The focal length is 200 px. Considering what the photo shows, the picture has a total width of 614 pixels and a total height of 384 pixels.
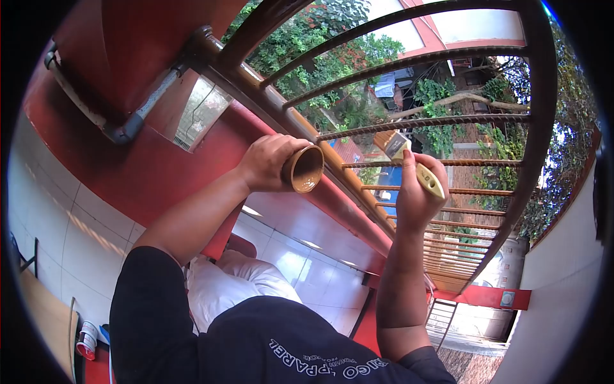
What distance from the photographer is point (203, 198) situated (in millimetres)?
288

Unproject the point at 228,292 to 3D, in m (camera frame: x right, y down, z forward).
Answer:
(-0.228, 0.276, 0.485)

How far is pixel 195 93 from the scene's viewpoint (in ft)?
13.404

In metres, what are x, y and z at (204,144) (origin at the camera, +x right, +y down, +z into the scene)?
(-0.198, -0.099, 0.330)

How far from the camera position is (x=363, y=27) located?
0.500 ft

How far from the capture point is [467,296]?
6.453 feet

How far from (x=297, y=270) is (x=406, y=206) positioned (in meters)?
2.187

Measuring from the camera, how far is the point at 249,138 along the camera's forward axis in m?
0.395

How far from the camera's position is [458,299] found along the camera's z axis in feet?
6.545

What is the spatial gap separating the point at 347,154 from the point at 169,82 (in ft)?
23.092

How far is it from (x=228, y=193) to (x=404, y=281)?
0.330m

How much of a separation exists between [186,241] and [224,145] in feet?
0.667

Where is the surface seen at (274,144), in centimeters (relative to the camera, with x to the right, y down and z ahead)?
(-5.7, -8.8, 32.9)

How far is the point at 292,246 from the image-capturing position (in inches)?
82.18

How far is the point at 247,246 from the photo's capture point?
1278 mm

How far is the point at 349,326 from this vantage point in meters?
2.783
